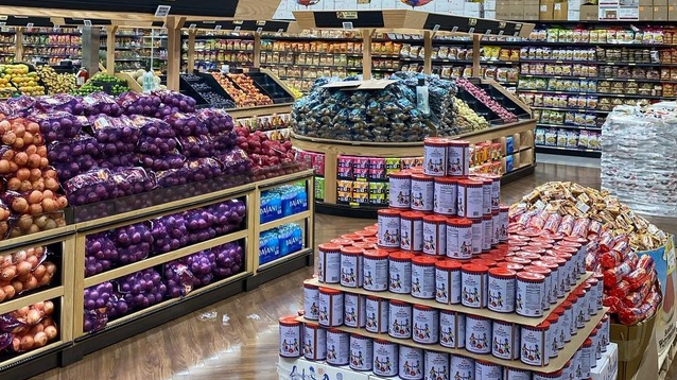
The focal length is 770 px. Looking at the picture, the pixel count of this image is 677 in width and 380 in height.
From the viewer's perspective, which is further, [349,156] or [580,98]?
[580,98]

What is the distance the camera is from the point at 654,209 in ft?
22.3

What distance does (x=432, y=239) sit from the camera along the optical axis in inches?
114

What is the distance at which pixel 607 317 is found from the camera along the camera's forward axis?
10.9 ft

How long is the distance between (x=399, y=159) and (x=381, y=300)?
204 inches

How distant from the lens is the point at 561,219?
13.0 ft

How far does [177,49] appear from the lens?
266 inches

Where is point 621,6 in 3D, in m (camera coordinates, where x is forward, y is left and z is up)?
(12.83, -4.64, 3.01)

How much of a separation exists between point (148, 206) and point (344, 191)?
3827 mm

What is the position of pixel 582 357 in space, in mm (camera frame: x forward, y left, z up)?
(2942, -924, -634)

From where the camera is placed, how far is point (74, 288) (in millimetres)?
4109

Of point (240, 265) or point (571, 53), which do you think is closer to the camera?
point (240, 265)

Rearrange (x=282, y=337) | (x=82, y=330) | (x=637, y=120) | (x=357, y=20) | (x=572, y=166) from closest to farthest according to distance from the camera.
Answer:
(x=282, y=337) < (x=82, y=330) < (x=637, y=120) < (x=357, y=20) < (x=572, y=166)

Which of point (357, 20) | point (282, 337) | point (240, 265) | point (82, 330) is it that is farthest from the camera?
point (357, 20)

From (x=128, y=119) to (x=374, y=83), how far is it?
3812mm

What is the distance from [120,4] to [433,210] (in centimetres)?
358

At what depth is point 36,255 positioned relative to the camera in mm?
3946

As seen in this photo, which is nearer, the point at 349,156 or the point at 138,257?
the point at 138,257

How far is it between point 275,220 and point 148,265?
1.38m

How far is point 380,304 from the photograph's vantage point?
2.85 metres

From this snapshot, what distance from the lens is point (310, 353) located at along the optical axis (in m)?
3.00

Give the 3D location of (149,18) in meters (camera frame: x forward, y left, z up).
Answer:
(6.21, 1.54, 1.39)

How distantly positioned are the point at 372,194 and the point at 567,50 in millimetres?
6706
